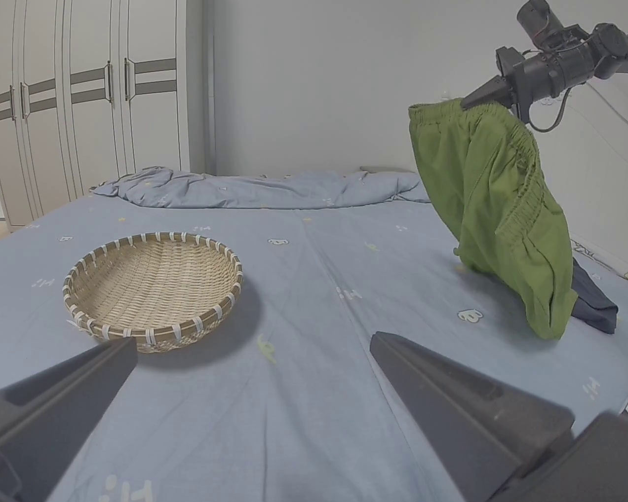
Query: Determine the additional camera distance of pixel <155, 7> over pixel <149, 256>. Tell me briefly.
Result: Just about 34.2 centimetres.
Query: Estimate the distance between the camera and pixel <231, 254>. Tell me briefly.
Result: About 41.0 centimetres.
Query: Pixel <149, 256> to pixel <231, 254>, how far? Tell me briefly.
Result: Somewhere around 18.6 centimetres.
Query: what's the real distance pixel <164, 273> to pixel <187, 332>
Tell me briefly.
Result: Somewhere around 23.4 centimetres.
